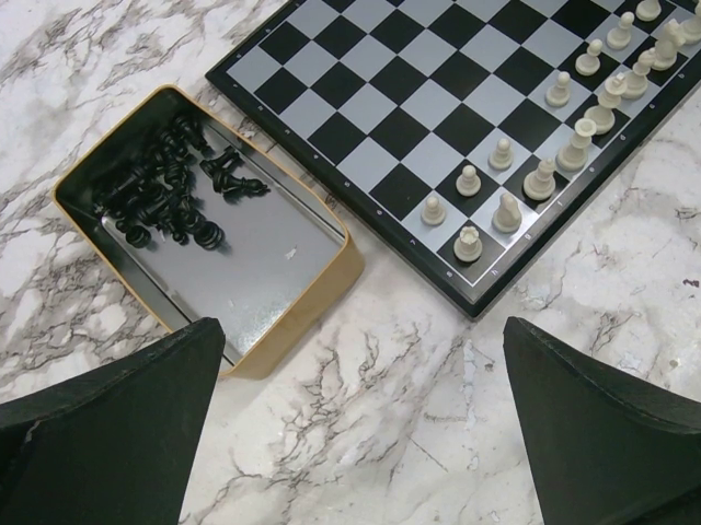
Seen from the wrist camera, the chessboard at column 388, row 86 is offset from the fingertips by 12 millimetres right.
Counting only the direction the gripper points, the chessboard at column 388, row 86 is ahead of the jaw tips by 243 millimetres.
